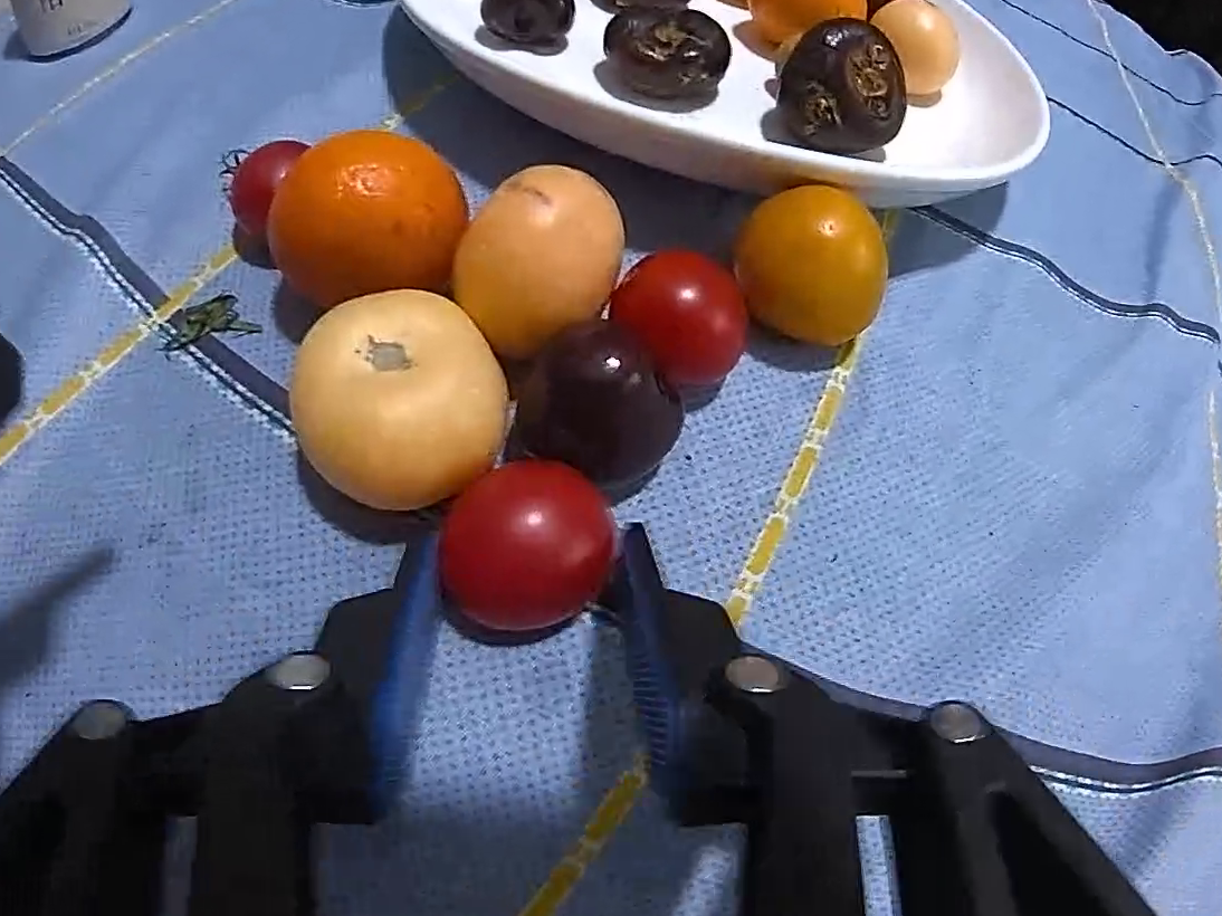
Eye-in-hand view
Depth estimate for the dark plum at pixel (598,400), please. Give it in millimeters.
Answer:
124 millimeters.
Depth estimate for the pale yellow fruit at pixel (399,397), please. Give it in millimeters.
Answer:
118 millimeters.
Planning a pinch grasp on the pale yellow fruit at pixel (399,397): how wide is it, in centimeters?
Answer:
4.0 centimeters.
